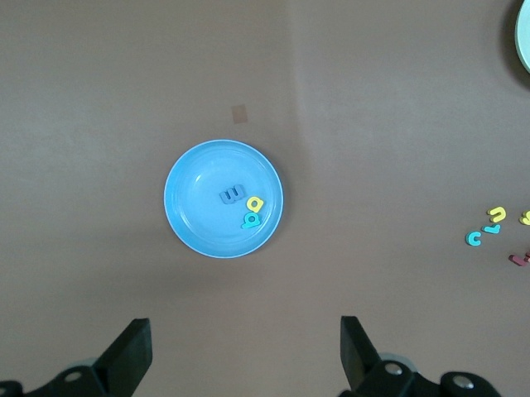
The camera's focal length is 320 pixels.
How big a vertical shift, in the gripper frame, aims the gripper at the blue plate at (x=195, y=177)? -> Up 2.8in.
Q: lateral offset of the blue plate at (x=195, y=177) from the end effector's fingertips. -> Left 4.5in.
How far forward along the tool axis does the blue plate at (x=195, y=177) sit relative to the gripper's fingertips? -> Approx. 15.3in.
